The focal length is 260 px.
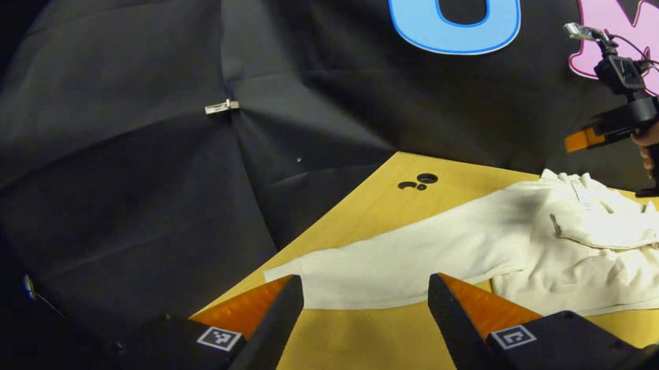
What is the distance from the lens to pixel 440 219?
448mm

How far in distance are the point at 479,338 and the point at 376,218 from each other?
0.418 m

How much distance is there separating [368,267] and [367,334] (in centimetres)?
12.8

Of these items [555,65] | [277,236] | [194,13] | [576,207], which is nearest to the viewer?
[555,65]

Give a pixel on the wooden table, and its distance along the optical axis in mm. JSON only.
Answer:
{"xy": [374, 358], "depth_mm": 233}

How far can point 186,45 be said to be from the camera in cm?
49.8

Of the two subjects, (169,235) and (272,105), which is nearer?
(169,235)

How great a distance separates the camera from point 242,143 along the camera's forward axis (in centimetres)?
69.1

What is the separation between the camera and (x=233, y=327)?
3.54 inches

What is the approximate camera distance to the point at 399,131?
66.1 cm

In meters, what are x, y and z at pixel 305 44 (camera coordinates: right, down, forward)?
(-0.080, -0.434, 0.594)

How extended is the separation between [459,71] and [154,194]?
0.801 m

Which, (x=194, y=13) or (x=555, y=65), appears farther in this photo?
(x=194, y=13)

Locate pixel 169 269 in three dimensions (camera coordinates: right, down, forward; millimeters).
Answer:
(-454, 270, 564)

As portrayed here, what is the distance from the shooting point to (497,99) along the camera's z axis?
442mm

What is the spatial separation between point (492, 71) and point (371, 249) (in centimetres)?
48.3

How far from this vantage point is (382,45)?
1.644 ft

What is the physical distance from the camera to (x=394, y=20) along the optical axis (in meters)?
0.436

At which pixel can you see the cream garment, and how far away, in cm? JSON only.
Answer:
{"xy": [556, 248], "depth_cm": 28.7}
